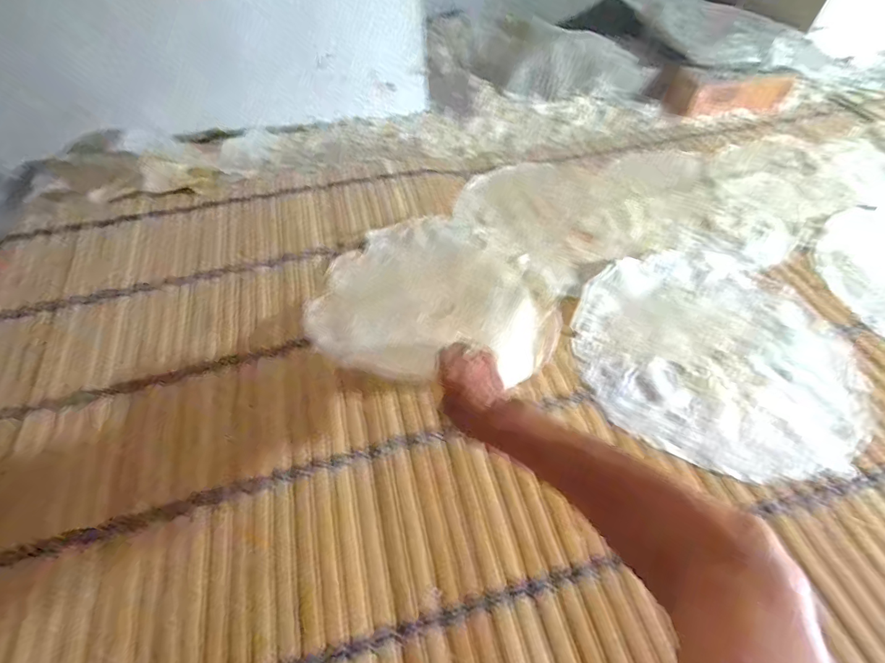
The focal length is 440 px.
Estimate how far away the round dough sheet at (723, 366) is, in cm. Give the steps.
Edge pixels: (576, 308), (872, 429)
True span ≈ 42.5 cm
Span in the image = √((872 − 576)² + (429 − 308)²) = 320 px
Depth = focal length × true span / span in the image = 440 × 42.5 / 320 = 58.4 cm
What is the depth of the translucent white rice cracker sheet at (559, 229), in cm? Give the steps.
Edge pixels: (481, 174), (610, 264)
True span ≈ 27.4 cm
Span in the image = √((610 − 481)² + (264 − 174)²) = 157 px
Depth = focal length × true span / span in the image = 440 × 27.4 / 157 = 76.8 cm
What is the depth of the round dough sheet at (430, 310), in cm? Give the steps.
Edge pixels: (303, 309), (560, 309)
True span ≈ 36.6 cm
Span in the image = 560 − 303 = 257 px
Depth = focal length × true span / span in the image = 440 × 36.6 / 257 = 62.7 cm
